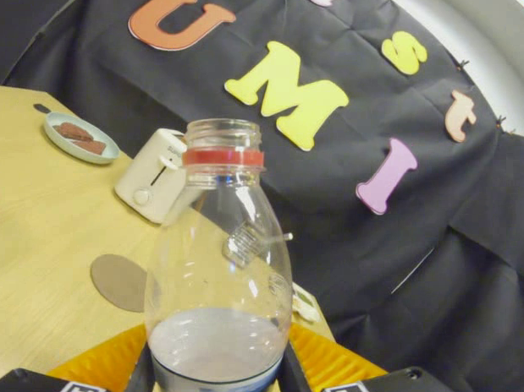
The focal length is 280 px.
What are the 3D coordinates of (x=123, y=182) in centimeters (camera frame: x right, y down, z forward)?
(-24.1, -3.2, 44.7)

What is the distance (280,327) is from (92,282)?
269 mm

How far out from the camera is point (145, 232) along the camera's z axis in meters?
0.451

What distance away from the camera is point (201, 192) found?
0.321ft

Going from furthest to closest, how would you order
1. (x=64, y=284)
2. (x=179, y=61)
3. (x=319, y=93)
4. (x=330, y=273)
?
(x=330, y=273) > (x=319, y=93) > (x=179, y=61) > (x=64, y=284)

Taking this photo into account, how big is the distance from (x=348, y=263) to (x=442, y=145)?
2.232 ft

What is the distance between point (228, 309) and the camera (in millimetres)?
89

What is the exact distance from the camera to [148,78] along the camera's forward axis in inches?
28.17

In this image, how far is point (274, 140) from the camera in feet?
2.694

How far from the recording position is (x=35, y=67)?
617 millimetres

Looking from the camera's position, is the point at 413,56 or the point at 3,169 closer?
the point at 3,169

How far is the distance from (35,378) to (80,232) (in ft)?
1.070

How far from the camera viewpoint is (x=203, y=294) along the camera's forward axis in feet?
0.292

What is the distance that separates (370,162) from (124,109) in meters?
0.802

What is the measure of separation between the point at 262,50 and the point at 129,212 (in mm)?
693

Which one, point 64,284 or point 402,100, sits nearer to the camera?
point 64,284

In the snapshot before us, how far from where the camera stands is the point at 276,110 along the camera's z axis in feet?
2.657

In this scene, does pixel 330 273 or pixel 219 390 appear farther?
pixel 330 273

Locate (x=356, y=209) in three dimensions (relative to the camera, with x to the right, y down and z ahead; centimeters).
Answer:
(32.3, 4.9, 91.2)

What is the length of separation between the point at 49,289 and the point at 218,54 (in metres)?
0.824

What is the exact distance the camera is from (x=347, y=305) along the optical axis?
3.262 ft

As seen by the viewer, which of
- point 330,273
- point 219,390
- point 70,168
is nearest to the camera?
point 219,390

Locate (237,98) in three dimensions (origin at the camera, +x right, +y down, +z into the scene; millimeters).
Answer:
(-63, -336, 781)
